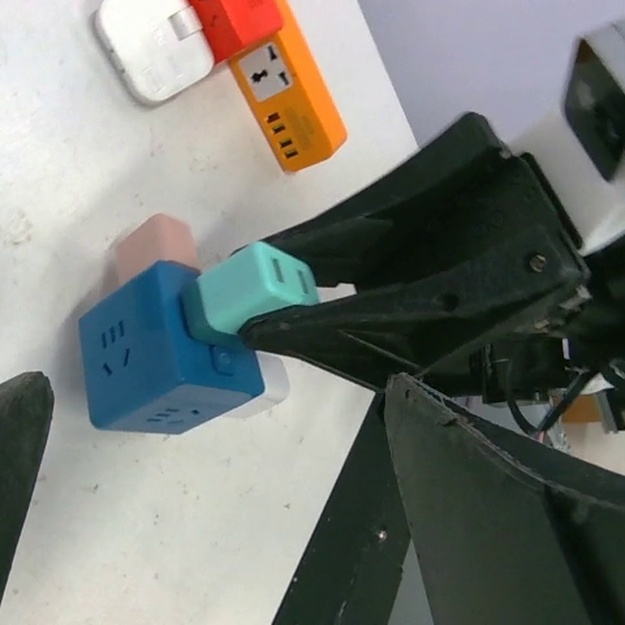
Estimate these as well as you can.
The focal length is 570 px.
If the light blue plug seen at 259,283 is struck on the side facing away from the pink block seen at 159,241, which way does it get knocked from the camera's view, left or right?
left
Suppose someone pokes the pink block seen at 159,241 so it slides left in the picture; does it go away from the centre or toward the centre of the frame?
away from the centre
If the image is split into two equal columns numbered 0 and 1 from the left, which holds the blue cube socket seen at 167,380, column 1 or column 0?
column 0
